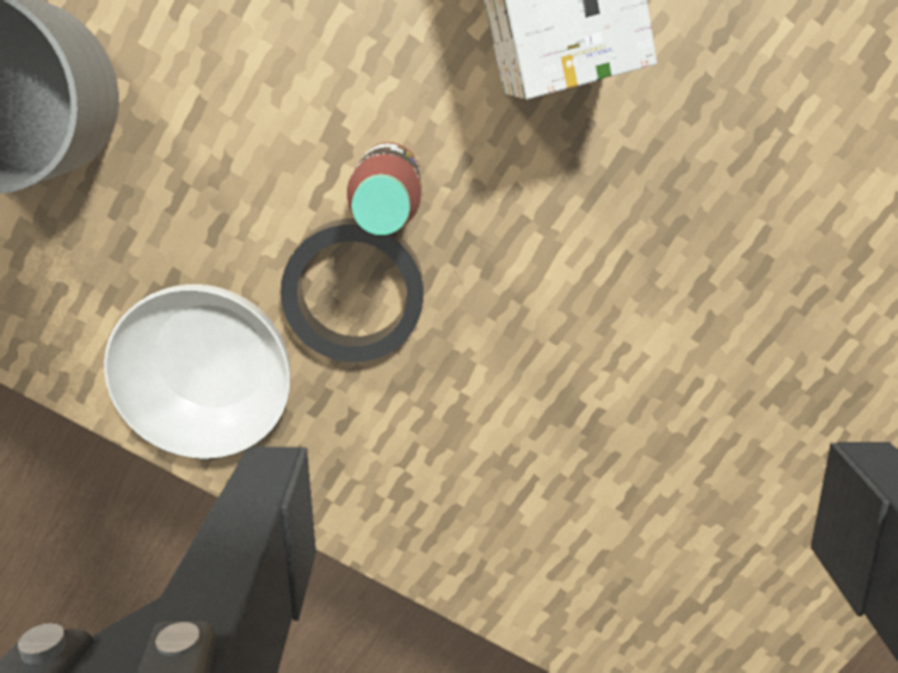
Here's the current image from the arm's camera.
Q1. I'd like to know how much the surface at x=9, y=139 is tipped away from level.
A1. Approximately 0 deg

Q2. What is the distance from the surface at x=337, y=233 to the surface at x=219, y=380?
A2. Approximately 14.7cm

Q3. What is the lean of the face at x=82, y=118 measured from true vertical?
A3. Approximately 0 deg

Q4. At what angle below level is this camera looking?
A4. Approximately 71 deg

